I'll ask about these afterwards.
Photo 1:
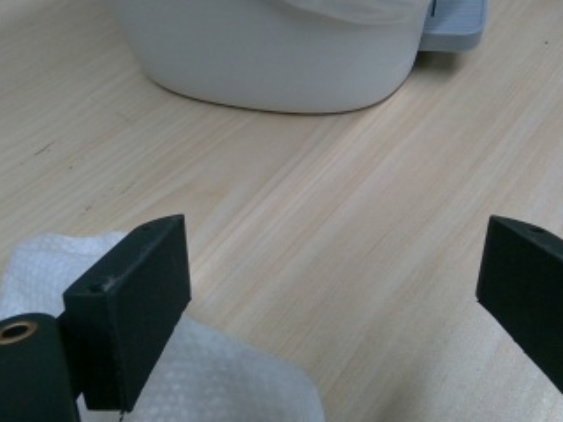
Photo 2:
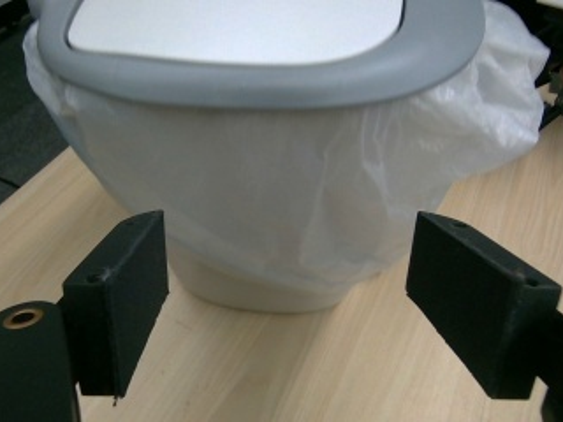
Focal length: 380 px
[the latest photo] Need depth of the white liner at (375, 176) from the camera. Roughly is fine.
~168 mm
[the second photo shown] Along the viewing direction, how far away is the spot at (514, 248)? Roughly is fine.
~386 mm
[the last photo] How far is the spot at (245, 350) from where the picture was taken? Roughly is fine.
~325 mm
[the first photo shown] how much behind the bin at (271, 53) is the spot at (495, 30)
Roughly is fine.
~60 mm
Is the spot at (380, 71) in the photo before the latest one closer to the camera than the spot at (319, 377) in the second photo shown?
yes
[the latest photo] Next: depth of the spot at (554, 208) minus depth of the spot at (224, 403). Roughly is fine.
~114 mm
